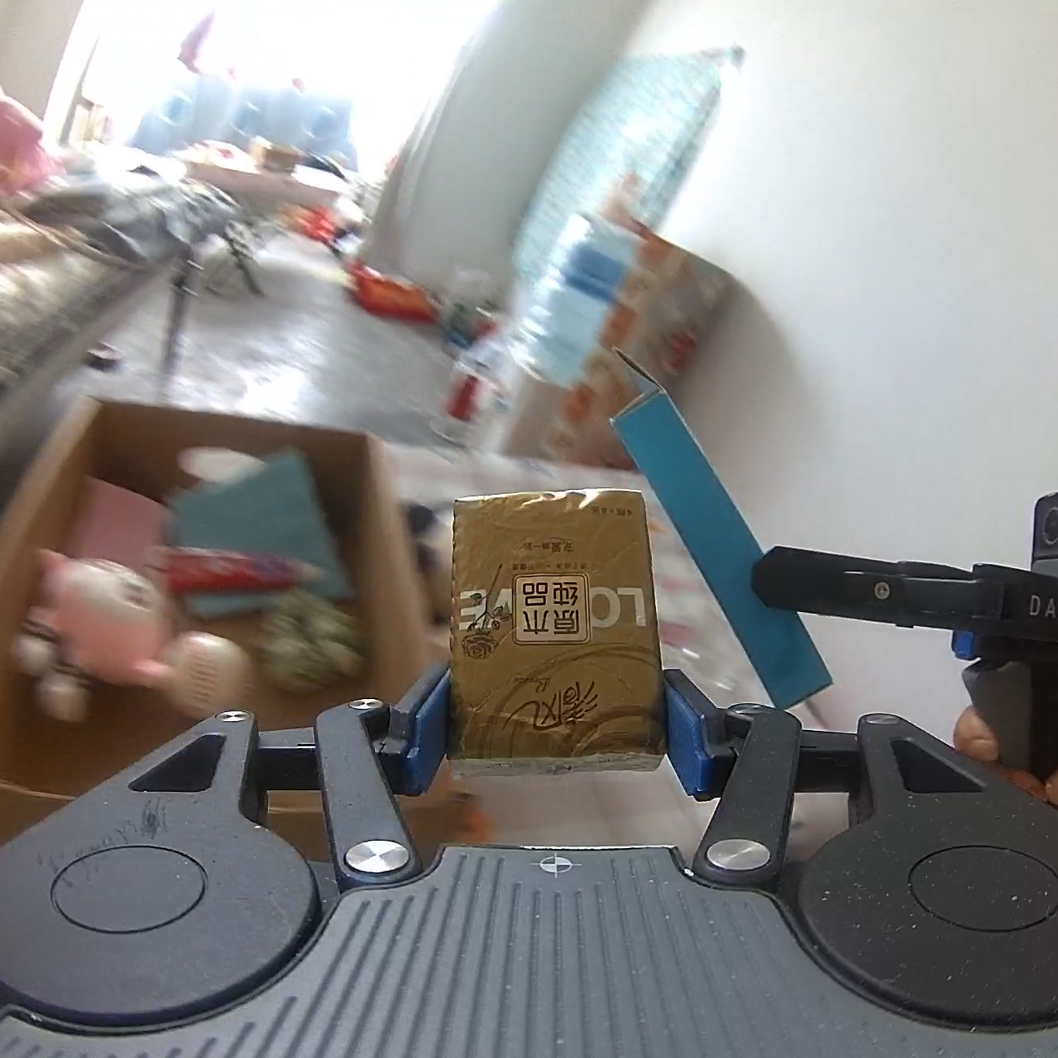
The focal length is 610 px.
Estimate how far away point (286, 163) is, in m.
2.11
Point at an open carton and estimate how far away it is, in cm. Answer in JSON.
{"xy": [386, 570], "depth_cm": 42.5}
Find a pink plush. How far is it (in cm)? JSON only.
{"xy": [102, 619], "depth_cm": 29.2}
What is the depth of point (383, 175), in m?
2.40
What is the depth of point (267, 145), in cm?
202.9
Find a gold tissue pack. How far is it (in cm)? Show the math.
Location: (553, 627)
Opposite edges: (550, 493), (557, 772)
Apparent size = sqrt((557 - 550)^2 + (772 - 493)^2) = 279 px
True size: about 6.0 cm
Depth = focal length * true size / apparent size = 610 * 6.0 / 279 = 13.1 cm
